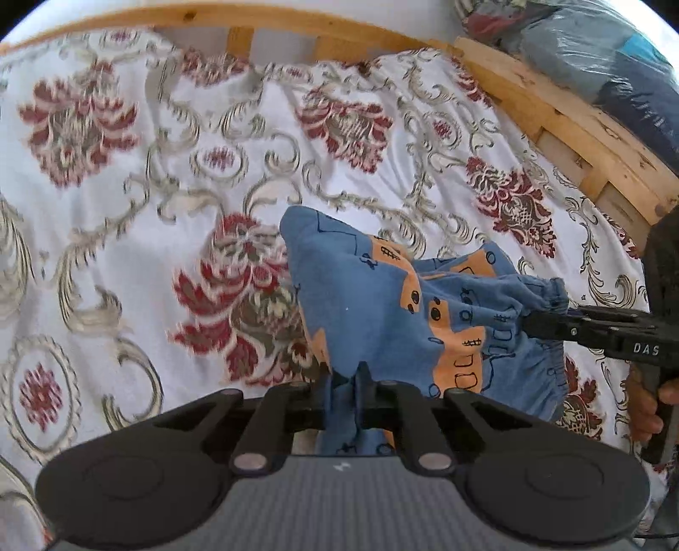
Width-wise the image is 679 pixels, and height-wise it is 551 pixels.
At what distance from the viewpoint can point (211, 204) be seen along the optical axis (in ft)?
0.919

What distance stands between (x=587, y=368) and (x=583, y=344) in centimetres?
17.6

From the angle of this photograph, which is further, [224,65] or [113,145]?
[224,65]

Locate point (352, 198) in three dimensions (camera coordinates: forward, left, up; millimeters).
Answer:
(359, -12, 112)

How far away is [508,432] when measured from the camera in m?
0.065

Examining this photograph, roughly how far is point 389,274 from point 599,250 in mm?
417

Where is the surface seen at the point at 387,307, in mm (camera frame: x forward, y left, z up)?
(169, -24, -7)

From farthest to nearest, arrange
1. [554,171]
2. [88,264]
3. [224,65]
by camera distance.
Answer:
[554,171], [224,65], [88,264]

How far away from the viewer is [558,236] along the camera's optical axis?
1.263 feet

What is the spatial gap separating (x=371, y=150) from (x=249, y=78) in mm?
239

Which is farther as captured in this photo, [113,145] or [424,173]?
[424,173]

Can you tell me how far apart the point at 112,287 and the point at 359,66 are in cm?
61.7

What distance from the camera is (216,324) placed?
21.6cm

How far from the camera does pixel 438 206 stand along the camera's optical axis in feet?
1.277

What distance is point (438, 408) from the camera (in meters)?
0.091

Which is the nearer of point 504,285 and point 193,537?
point 193,537

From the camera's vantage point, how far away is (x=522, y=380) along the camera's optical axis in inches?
8.12

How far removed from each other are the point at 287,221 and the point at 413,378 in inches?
4.79

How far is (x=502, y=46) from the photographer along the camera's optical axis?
0.516 m

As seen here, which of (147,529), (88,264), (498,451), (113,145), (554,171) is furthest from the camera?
(554,171)

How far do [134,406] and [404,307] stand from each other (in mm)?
175

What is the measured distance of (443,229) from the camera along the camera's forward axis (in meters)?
0.359

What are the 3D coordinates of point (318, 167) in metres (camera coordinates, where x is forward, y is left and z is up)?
(0.365, 0.029, 0.156)
